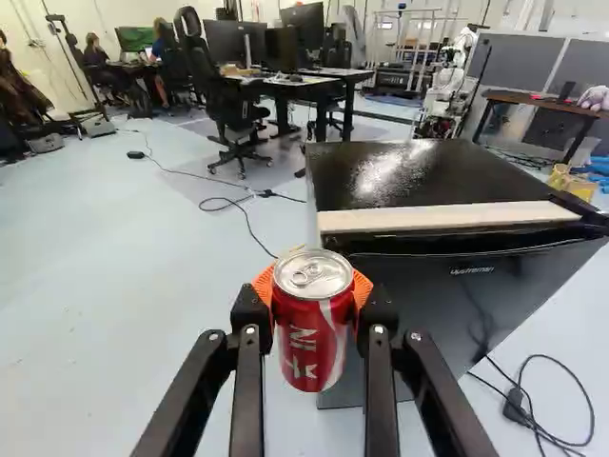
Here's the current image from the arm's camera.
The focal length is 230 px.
Any idea how far point (300, 85) is from point (331, 122), in centimeters? Answer in JSON.
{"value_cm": 203}
Would you say point (300, 85) sits under 200 cm away from the camera? Answer in JSON.
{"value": true}
Could you estimate how much farther point (261, 180) is from the camera than point (234, 356), in centimeters? Answer in JSON.
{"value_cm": 203}
Point (504, 36) — depth, in centimeters? Answer in JSON.
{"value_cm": 233}
Given 200 cm, is point (198, 116) nearer the camera than that? Answer in JSON.
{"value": false}
Determine whether point (331, 122) is positioned at a distance of less than 600 cm from the camera. Answer in JSON.
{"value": true}
